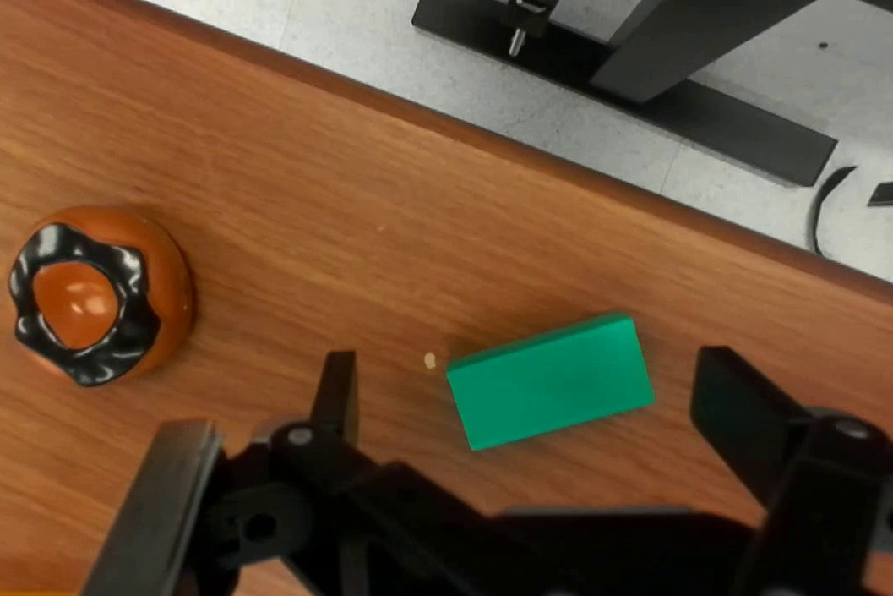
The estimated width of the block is 3.0 cm.
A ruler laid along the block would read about 6.0 cm.
